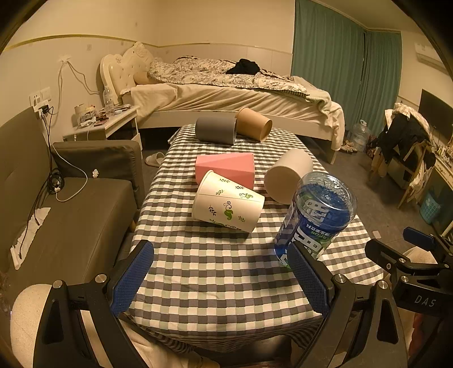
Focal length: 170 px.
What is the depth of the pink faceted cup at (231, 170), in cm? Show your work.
True size ≈ 9.4 cm
Opposite edges: (195, 170), (254, 170)
Size in the image = 254 - 195 = 59 px
Distance = focal length * true size / size in the image = 170 * 9.4 / 59 = 27.1 cm
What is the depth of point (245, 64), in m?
1.498
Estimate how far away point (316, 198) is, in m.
0.139
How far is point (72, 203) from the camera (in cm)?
51.2
